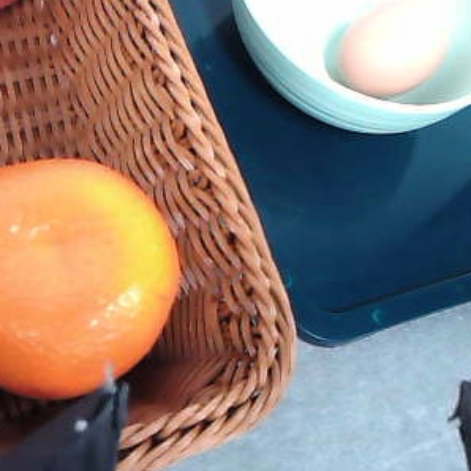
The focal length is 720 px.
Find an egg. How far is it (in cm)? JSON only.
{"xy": [394, 48], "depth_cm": 34.2}
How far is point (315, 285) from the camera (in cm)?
31.4
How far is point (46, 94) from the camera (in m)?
0.30
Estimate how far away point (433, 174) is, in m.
0.36
